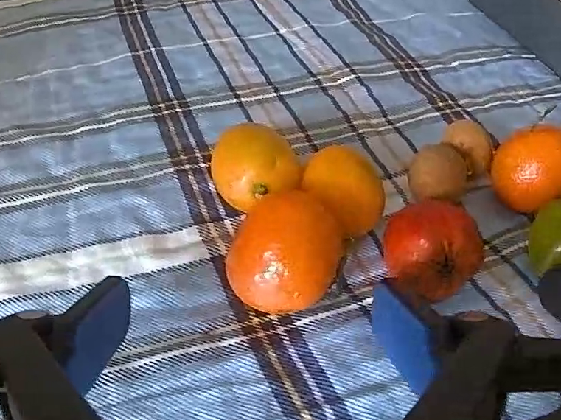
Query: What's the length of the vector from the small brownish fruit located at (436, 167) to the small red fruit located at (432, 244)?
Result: 4.7 cm
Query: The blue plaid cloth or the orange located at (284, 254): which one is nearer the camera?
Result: The orange
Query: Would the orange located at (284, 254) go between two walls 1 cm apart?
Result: No
